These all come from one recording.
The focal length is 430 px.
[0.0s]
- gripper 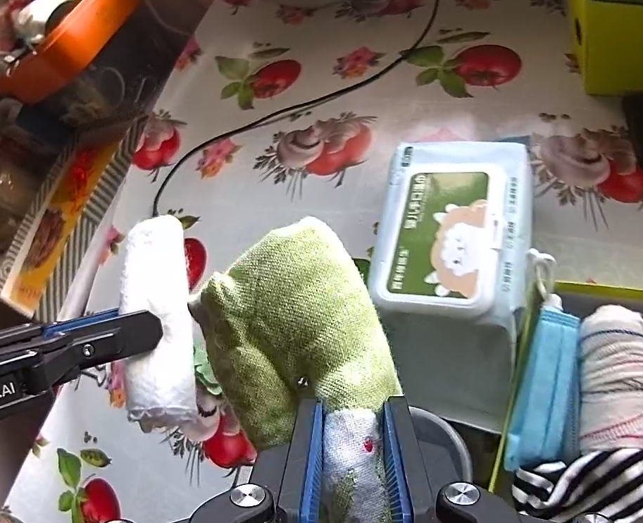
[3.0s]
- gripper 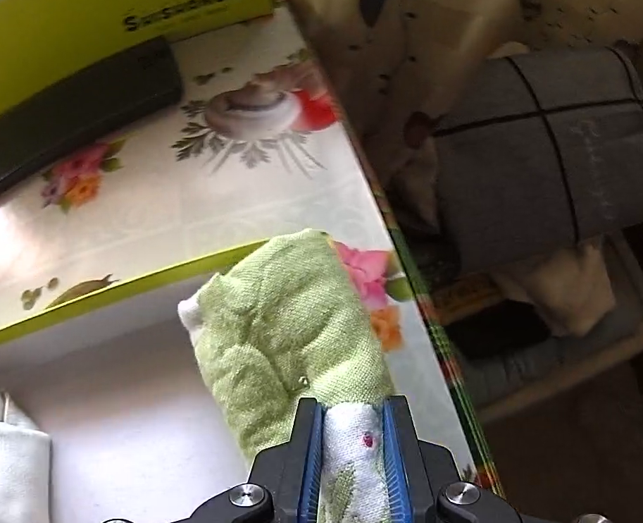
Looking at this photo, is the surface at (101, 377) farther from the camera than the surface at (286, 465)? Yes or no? yes
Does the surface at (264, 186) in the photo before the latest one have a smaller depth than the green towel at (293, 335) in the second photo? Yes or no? no
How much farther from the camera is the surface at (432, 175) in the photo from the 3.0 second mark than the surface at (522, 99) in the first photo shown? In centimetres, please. 8.8 cm
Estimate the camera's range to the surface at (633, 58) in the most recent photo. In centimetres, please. 45.1 cm
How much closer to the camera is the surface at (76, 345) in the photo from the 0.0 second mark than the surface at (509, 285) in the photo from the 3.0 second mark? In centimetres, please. 32.3 cm
